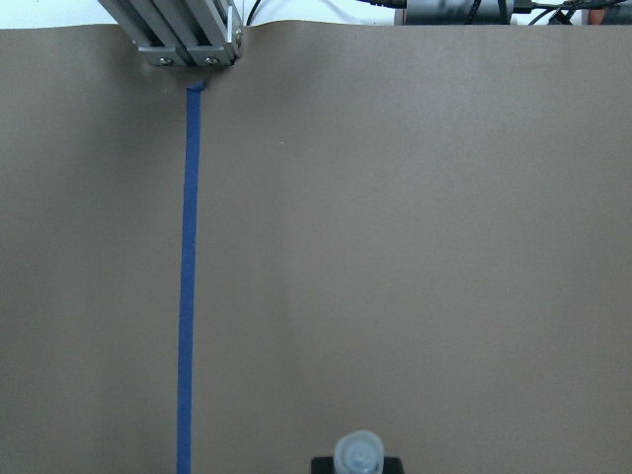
point [320, 307] z distance from camera:
31.7 cm
point [611, 398] depth from viewpoint:
30.3 cm
lens-to-point [46, 357] distance:
32.6 cm
point [79, 103] depth (from camera):
33.7 cm
point [582, 147] range from camera:
31.6 cm
range to point [271, 428]:
31.3 cm
spatial distance point [46, 357] to point [271, 428]:
16.8 cm
